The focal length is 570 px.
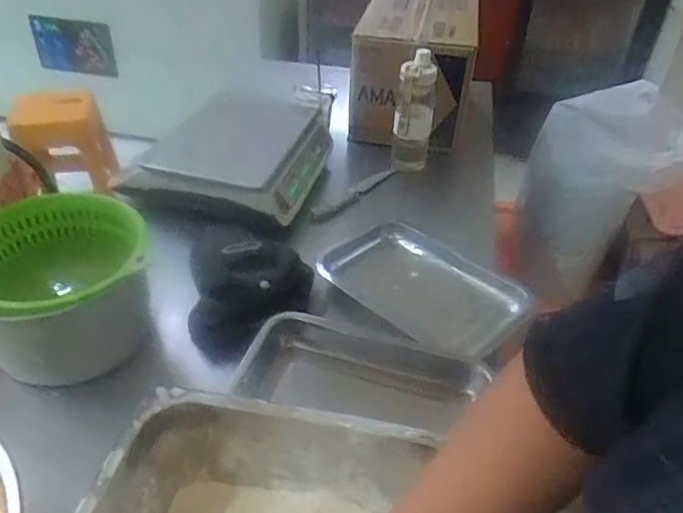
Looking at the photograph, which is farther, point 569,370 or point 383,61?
point 383,61

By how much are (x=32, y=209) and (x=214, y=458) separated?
447 mm

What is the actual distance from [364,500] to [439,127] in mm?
818

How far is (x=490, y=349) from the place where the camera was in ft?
2.558

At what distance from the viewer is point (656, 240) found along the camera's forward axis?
1351 millimetres

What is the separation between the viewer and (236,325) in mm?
790

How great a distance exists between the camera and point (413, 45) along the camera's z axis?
1106 mm

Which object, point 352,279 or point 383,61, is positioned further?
point 383,61

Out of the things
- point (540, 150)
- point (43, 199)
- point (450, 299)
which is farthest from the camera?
point (540, 150)

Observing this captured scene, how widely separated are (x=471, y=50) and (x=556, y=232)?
23.21 inches

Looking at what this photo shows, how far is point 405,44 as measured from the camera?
1.112m

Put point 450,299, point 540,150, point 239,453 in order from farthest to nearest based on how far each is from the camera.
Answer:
point 540,150
point 450,299
point 239,453

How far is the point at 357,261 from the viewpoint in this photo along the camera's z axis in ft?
3.035

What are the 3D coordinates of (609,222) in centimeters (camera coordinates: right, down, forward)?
(70.4, -8.9, 151.0)

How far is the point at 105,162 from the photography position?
96.24 inches

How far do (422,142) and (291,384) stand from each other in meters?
0.635

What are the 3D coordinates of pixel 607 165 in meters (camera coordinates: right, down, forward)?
(0.659, -0.225, 1.422)

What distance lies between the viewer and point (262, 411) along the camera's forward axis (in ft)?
1.761

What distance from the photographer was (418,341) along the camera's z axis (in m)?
0.756

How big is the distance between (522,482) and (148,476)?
13.44 inches

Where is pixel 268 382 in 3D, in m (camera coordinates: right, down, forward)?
(-0.101, 0.175, 0.785)

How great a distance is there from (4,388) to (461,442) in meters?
0.619

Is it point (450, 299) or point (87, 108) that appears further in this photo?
point (87, 108)
